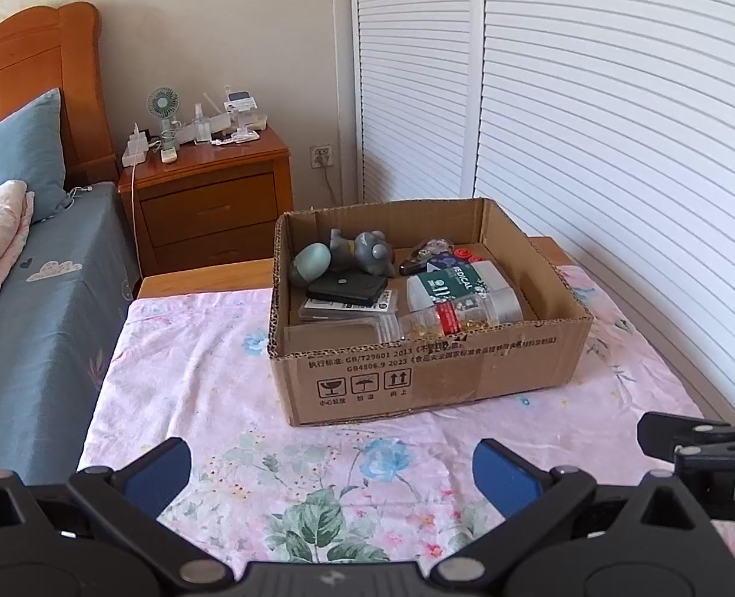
- extra depth of the spot at pixel column 217, row 181 over the spot at pixel column 613, row 399: 750 mm
- the spot at pixel column 235, row 7 distance from lens: 1156 mm
- point-to-point distance the spot at pixel column 523, row 79–the spot at pixel column 235, row 7: 1025 mm
- the spot at pixel column 132, row 3 distance to camera: 1005 mm
- viewer distance to the spot at pixel column 78, row 53: 923 mm
